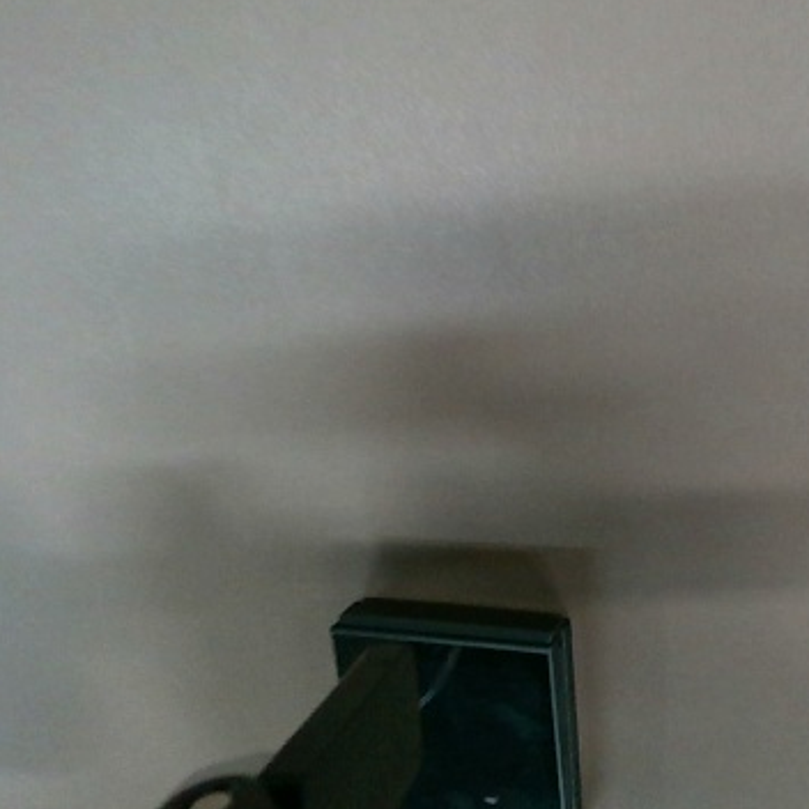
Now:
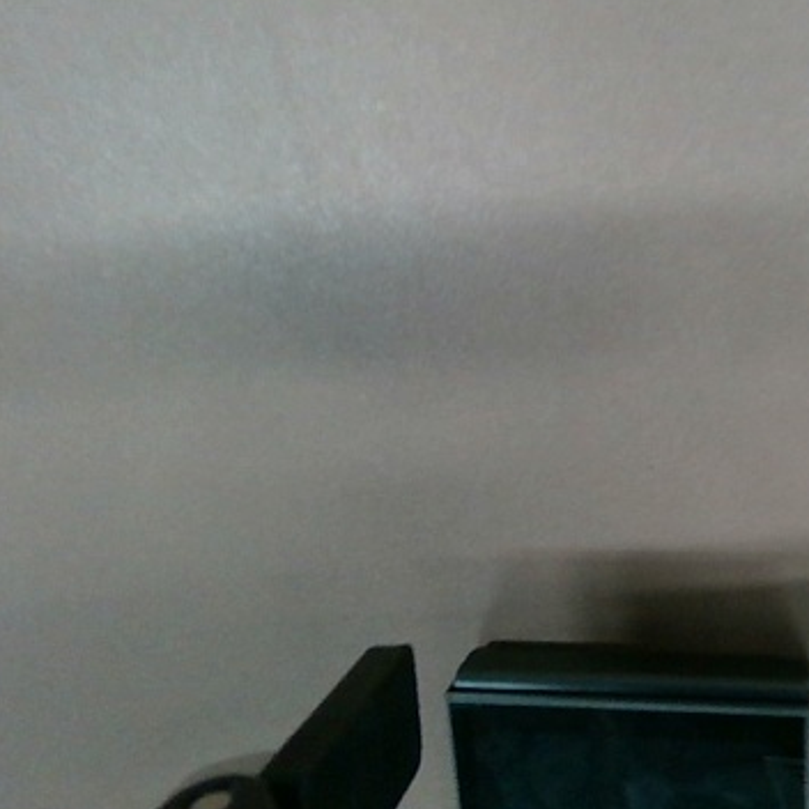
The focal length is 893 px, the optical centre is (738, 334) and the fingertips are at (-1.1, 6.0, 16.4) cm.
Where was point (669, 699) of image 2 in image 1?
[467, 640]
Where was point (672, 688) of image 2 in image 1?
[470, 632]
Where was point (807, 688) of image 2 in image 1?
[557, 635]
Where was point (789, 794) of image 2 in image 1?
[540, 710]
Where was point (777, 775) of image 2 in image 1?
[530, 694]
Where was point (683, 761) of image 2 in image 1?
[476, 681]
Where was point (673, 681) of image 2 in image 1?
[472, 628]
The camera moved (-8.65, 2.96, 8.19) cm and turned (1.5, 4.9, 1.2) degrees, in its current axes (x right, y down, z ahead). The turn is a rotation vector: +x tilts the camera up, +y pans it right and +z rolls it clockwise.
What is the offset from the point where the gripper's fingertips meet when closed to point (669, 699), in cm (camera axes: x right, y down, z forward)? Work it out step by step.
Match in image 1: (467, 640)
Lens distortion: small
With the camera's turn undone = (467, 640) rotated by (-1.5, -4.9, -1.2) degrees = (385, 683)
Parallax in x = 385 - 669 = -284 px
Pixels from centre = 385 - 738 = -353 px
Depth = (focal length · move right - pixels from centre · move ahead) / parallax = (893 · (-8.65) - (-353) · 8.19) / (-284) = (-7724.45 - (-2891.07)) / (-284) = -4833.38 / (-284) = 17.0 cm
Right of the camera = (x - centre x) · depth / focal length = (669 - 738) · 17.0 / 893 = -1.3 cm
Down from the camera = (y - centre y) · depth / focal length = (699 - 334) · 17.0 / 893 = 6.9 cm
Offset = (right, down, depth) - fingertips = (-1.3, 6.9, 17.0) - (-1.1, 6.0, 16.4) = (-0.2, 0.9, 0.6) cm
Between the fingers? maybe
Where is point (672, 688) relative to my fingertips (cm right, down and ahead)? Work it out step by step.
Match in image 1: (470, 632)
Lens distortion: small
With the camera's turn undone = (470, 632) rotated by (-1.5, -4.9, -1.2) degrees = (388, 674)
Parallax in x = 388 - 672 = -284 px
Pixels from centre = 388 - 738 = -350 px
Depth = (focal length · move right - pixels from centre · move ahead) / parallax = (893 · (-8.65) - (-350) · 8.19) / (-284) = (-7724.45 - (-2866.5)) / (-284) = -4857.95 / (-284) = 17.1 cm
Right of the camera = (x - centre x) · depth / focal length = (672 - 738) · 17.1 / 893 = -1.3 cm
Down from the camera = (y - centre y) · depth / focal length = (688 - 334) · 17.1 / 893 = 6.8 cm
Offset = (right, down, depth) - fingertips = (-1.3, 6.8, 17.1) - (-1.1, 6.0, 16.4) = (-0.2, 0.8, 0.7) cm
Between the fingers? maybe
